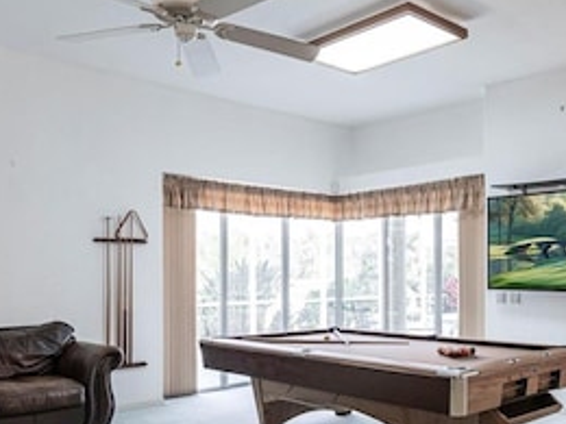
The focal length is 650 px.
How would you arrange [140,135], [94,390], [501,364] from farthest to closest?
[140,135] > [94,390] > [501,364]

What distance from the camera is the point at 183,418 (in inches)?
232

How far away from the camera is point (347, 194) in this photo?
8.26 metres

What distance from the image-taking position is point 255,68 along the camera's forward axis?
20.6 ft

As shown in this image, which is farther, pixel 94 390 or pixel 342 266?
pixel 342 266

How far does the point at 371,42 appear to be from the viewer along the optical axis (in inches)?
192

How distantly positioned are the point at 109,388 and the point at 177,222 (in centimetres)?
211

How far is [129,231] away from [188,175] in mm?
898

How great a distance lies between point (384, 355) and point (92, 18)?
10.7 ft

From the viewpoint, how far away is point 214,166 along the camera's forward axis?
7.32 m

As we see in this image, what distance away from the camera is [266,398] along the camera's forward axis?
17.2 ft

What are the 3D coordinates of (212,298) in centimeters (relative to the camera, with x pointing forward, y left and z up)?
(748, 74, -99)

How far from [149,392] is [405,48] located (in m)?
4.06

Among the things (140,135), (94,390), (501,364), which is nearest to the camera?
(501,364)

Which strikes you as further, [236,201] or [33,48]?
[236,201]

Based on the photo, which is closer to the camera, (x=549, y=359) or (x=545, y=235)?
(x=549, y=359)

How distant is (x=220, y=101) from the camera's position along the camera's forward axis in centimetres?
741

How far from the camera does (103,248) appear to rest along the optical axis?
21.4ft

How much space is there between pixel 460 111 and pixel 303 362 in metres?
3.94

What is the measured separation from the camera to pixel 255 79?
6608 mm

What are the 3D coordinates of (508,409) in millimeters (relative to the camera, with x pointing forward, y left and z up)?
(3854, -1428, -1257)

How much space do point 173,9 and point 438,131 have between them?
15.0 ft

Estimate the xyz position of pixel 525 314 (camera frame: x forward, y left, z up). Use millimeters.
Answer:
(5823, -2306, -965)
